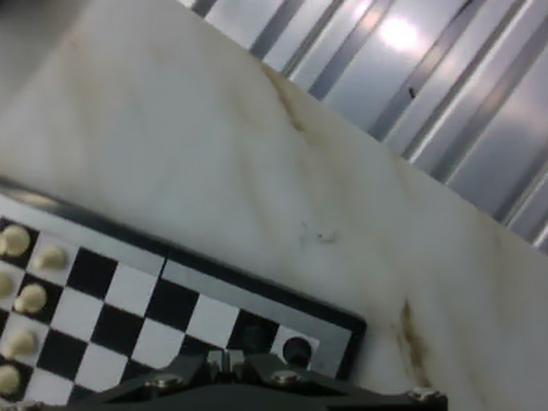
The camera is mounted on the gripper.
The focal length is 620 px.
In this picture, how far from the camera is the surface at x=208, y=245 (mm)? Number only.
342

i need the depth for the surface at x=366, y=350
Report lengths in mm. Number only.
346

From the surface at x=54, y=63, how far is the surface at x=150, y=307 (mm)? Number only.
144

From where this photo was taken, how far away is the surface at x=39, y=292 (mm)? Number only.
324

